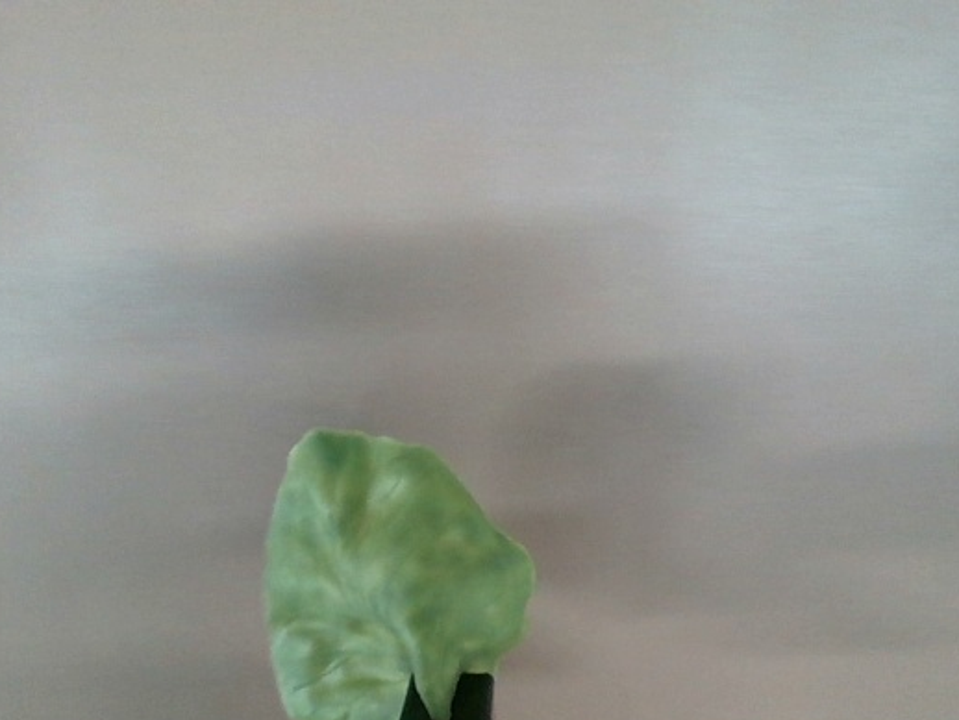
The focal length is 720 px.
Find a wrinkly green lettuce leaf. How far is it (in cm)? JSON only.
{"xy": [382, 587], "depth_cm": 14.7}
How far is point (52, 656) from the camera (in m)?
0.300
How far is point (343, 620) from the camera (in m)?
0.152
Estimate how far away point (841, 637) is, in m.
0.261
